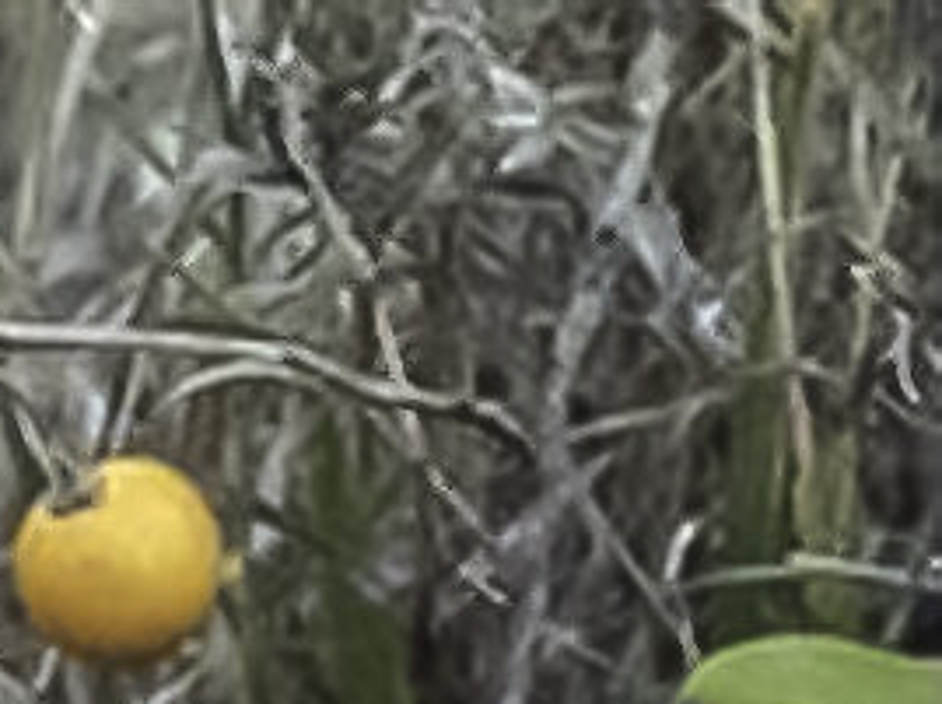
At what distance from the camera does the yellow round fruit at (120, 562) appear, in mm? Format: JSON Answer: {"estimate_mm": 295}
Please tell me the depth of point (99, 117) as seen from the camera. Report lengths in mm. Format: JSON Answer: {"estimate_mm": 303}
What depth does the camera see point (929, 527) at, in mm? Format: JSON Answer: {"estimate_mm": 314}
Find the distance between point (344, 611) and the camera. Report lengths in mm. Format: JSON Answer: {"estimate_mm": 308}
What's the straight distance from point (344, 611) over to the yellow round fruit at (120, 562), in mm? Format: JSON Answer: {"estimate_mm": 20}
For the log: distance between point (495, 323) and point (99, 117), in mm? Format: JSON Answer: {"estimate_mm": 30}
